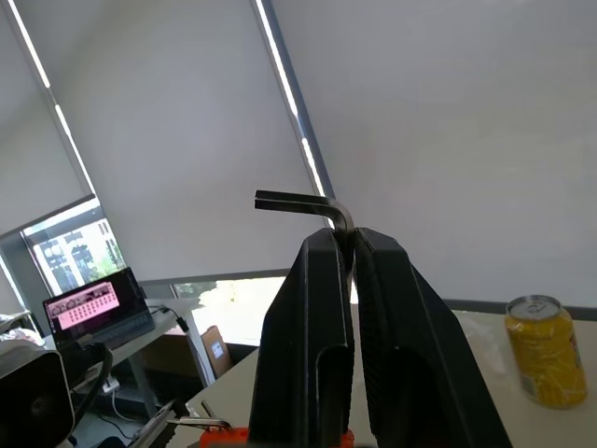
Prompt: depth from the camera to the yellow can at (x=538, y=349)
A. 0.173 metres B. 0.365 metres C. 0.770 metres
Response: B

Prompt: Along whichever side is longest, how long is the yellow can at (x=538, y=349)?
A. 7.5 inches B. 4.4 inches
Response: B

